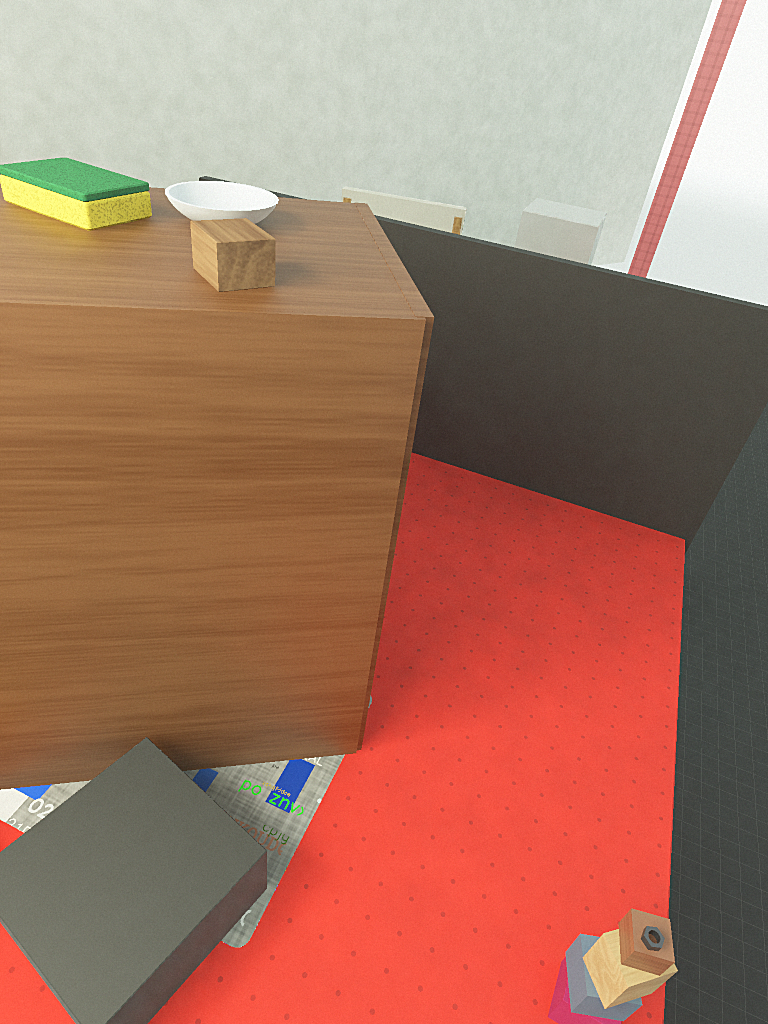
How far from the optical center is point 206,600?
0.537 metres

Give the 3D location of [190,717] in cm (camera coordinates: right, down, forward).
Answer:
(-18.9, 20.1, 63.2)

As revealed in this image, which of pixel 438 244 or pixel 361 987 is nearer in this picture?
pixel 361 987

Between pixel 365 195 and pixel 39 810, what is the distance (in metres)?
2.056

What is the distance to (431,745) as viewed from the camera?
0.747 meters

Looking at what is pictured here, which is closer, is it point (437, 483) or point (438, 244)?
point (438, 244)

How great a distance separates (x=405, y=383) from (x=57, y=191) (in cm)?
28.9

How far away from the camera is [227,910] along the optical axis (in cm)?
54.9

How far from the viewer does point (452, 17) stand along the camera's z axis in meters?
3.128

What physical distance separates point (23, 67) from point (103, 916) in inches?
113.80

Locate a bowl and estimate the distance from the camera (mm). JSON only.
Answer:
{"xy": [221, 200], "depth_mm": 547}

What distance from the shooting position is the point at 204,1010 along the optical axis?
20.97 inches

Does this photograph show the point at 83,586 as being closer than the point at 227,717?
Yes

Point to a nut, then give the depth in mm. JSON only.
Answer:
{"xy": [656, 935], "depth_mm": 457}

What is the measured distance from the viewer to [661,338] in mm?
949

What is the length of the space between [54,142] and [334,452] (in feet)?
9.176

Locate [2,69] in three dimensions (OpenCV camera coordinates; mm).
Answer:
(-1371, -1590, 2329)

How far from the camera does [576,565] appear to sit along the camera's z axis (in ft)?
3.364

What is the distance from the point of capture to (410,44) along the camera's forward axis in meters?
3.090
